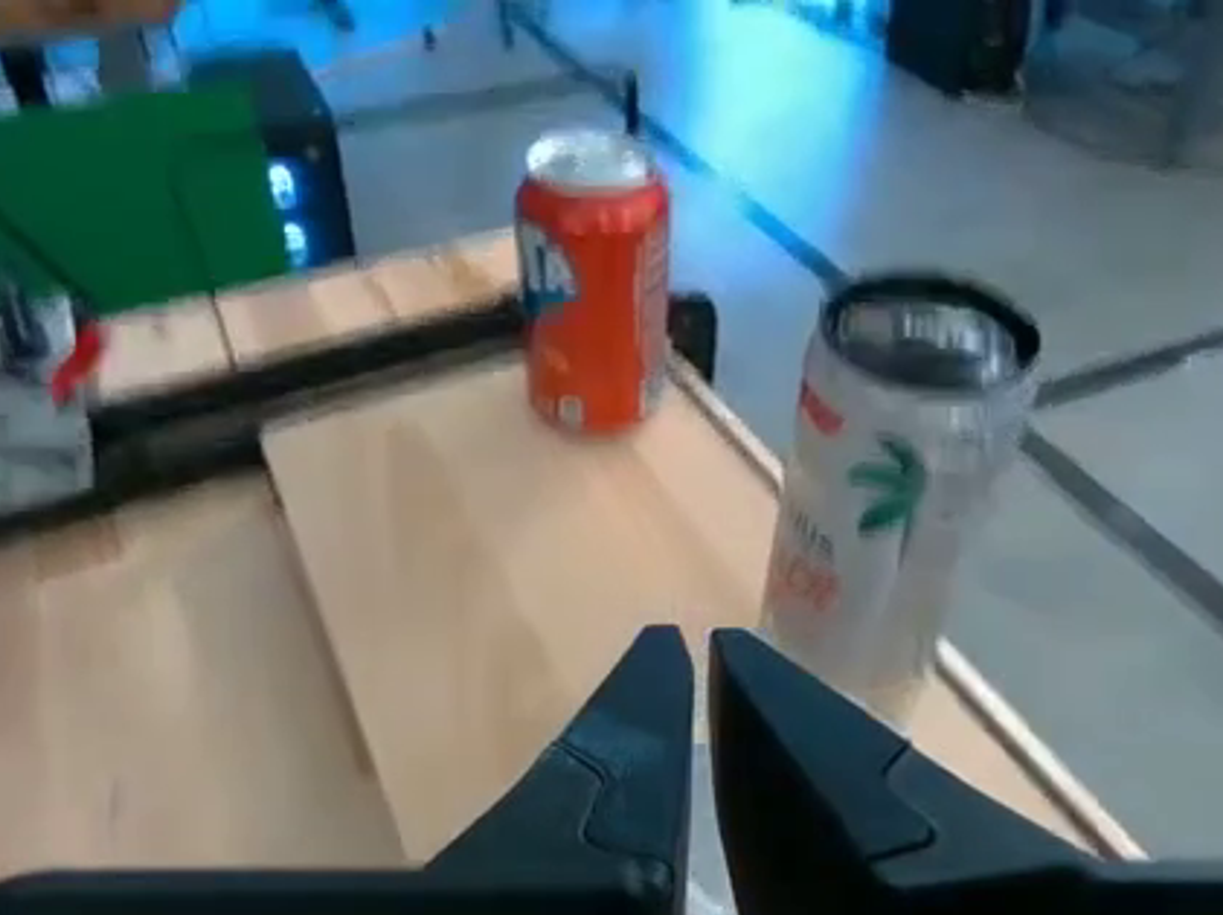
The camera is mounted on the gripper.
Scanning the image like a line of English text, which would you come to first, the red can located at (591, 193) or the silver can located at (919, 347)? Answer: the red can
If you read the image row by row starting at the top edge, which of the silver can located at (919, 347) or the red can located at (591, 193) comes up first? Answer: the red can
If pixels are streamed from the bottom row upward, does the silver can located at (919, 347) arrive after the red can located at (591, 193)? Answer: no
Gust hitting the silver can located at (919, 347) on its outward-facing side: would it move left or right in the photo? Answer: left
